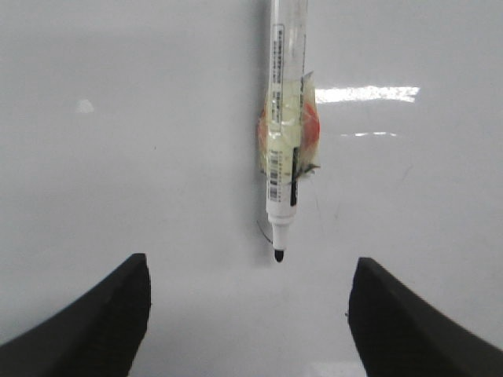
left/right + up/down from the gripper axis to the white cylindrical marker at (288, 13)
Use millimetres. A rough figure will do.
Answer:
17 right, then 77 up
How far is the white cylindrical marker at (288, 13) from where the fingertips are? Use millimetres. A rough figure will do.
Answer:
112
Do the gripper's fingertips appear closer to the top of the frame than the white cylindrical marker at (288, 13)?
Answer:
no
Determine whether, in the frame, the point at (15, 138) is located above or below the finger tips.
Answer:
above
